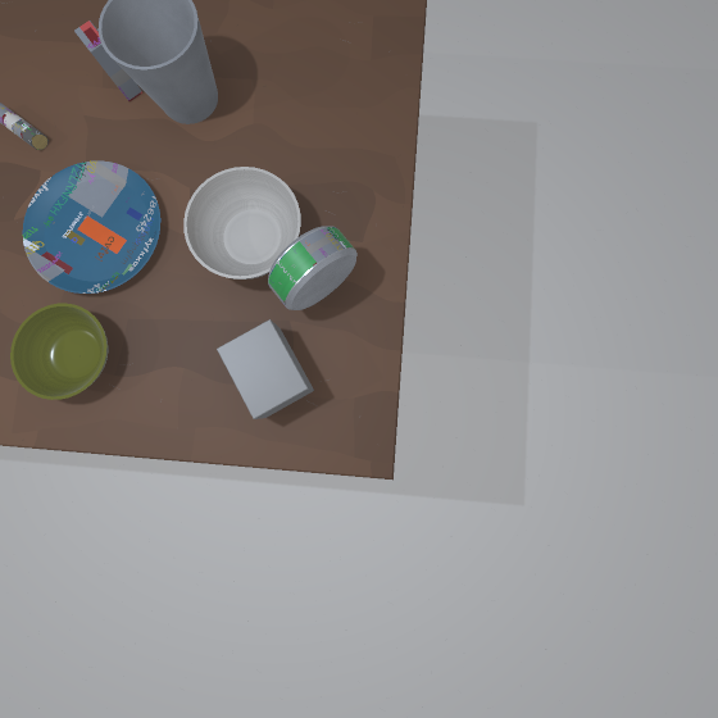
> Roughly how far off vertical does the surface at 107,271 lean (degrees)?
89
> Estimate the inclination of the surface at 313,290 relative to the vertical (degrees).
0
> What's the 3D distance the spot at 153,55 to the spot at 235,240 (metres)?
0.210
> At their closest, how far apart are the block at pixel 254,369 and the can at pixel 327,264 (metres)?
0.018
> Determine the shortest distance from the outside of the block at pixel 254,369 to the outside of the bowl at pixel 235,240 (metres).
0.046
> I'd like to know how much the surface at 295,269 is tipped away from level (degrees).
23
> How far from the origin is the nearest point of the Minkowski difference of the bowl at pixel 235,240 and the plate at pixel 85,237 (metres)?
0.045
